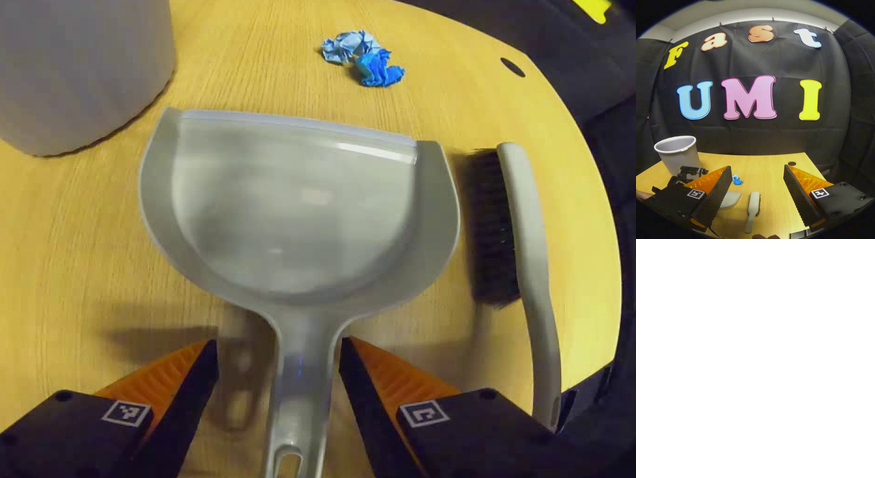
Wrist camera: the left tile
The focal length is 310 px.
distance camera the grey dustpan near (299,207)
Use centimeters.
19.0 cm
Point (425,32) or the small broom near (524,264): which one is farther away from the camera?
point (425,32)
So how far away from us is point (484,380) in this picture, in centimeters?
20.0 cm
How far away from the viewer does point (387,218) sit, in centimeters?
19.7 cm
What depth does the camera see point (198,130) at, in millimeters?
173 mm
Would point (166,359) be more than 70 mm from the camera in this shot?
yes
